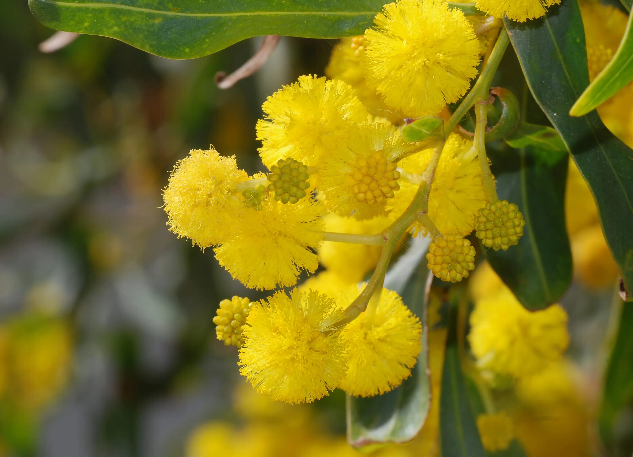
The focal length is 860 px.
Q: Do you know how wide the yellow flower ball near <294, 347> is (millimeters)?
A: 13 millimeters wide.
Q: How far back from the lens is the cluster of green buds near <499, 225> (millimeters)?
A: About 96 millimeters.
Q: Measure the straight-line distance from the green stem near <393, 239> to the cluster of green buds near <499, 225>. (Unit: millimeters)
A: It comes to 12 millimeters.
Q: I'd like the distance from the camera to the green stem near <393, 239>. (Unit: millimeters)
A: Estimated at 98 millimeters.
